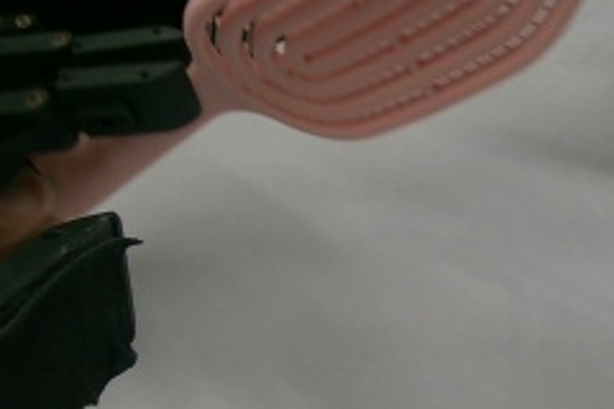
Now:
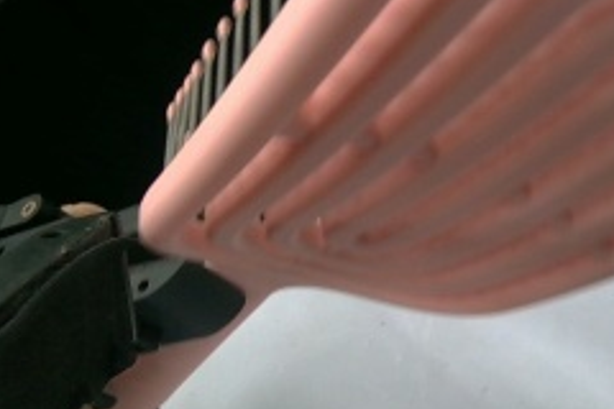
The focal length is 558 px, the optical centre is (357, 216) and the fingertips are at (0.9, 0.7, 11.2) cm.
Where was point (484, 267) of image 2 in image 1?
[366, 99]
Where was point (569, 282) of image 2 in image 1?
[412, 114]
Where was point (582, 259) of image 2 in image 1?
[422, 97]
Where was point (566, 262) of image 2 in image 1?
[413, 98]
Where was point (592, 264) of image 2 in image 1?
[427, 101]
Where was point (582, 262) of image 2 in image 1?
[421, 99]
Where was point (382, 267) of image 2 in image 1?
[303, 92]
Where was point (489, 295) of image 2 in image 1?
[367, 122]
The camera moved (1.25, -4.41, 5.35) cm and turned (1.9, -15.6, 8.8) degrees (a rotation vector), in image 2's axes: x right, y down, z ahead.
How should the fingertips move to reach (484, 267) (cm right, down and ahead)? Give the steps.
In image 1: (366, 99)
Lens distortion: small
Without the rotation = (366, 99) rotated by (-1.9, 15.6, -8.8) degrees = (504, 102)
Shift in y = 102 - 267 = -165 px
Pixels from centre = 102 - 216 = -114 px
Depth = (focal length * move down - pixels from centre * move ahead) / shift = (558 * (-4.41) - (-114) * 5.35) / (-165) = (-2460.78 - (-609.9)) / (-165) = -1850.88 / (-165) = 11.2 cm
Right of the camera = (x - centre x) * depth / focal length = (484 - 357) * 11.2 / 558 = 2.5 cm
Down from the camera = (y - centre y) * depth / focal length = (267 - 216) * 11.2 / 558 = 1.0 cm
Offset = (right, down, depth) - fingertips = (2.5, 1.0, 11.2) - (0.9, 0.7, 11.2) = (1.6, 0.3, 0.0) cm
Is that point where the fingertips would close? yes
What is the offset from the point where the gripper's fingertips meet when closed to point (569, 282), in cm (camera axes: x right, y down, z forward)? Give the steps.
In image 1: (412, 114)
Lens distortion: small
Without the rotation = (412, 114) rotated by (-1.9, 15.6, -8.8) degrees = (556, 107)
Shift in y = 107 - 282 = -175 px
Pixels from centre = 107 - 216 = -109 px
Depth = (focal length * move down - pixels from centre * move ahead) / shift = (558 * (-4.41) - (-109) * 5.35) / (-175) = (-2460.78 - (-583.15)) / (-175) = -1877.63 / (-175) = 10.7 cm
Right of the camera = (x - centre x) * depth / focal length = (569 - 357) * 10.7 / 558 = 4.1 cm
Down from the camera = (y - centre y) * depth / focal length = (282 - 216) * 10.7 / 558 = 1.3 cm
Offset = (right, down, depth) - fingertips = (4.1, 1.3, 10.7) - (0.9, 0.7, 11.2) = (3.2, 0.6, -0.5) cm
Is that point where the fingertips would close? maybe
